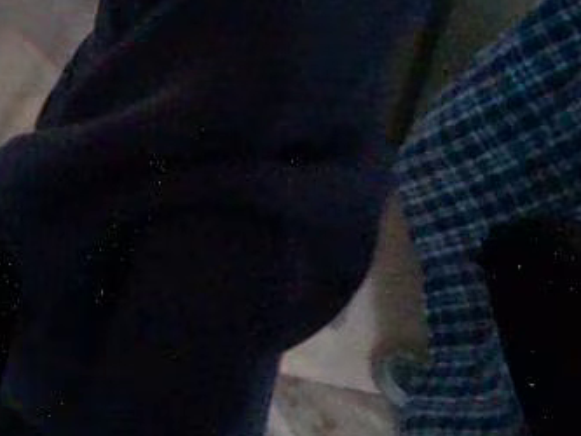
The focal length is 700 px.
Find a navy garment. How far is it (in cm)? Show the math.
Pixel: (187, 204)
Edges: (14, 140), (369, 260)
Span in pixels = sqrt((369 - 14)^2 + (260 - 140)^2) = 375 px
Actual span ≈ 5.2 cm
Depth = focal length * actual span / span in pixels = 700 * 5.2 / 375 = 9.7 cm
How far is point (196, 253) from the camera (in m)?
0.089
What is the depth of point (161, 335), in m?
0.088
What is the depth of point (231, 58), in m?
0.091
